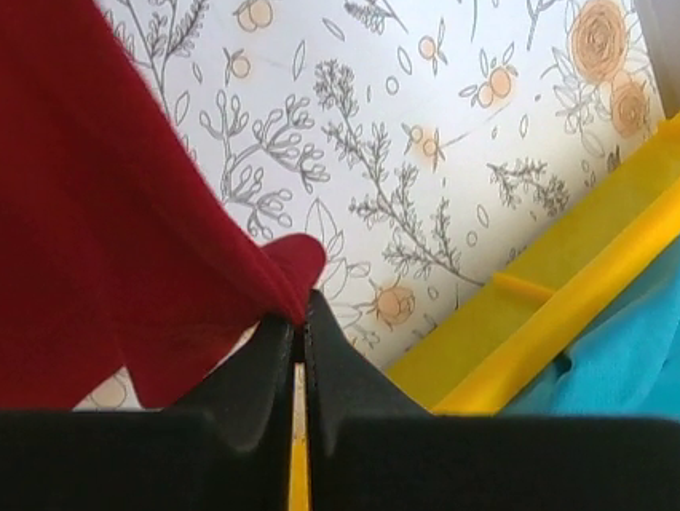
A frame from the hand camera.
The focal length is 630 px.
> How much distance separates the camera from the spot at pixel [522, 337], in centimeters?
About 22.6 centimeters.
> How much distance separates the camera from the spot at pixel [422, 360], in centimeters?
About 25.9 centimeters.
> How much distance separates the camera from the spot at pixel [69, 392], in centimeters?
About 20.0 centimeters.
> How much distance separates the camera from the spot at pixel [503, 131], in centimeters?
About 28.0 centimeters.
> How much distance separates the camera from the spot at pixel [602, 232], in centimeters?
About 27.1 centimeters.
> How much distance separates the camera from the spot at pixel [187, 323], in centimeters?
About 16.2 centimeters.
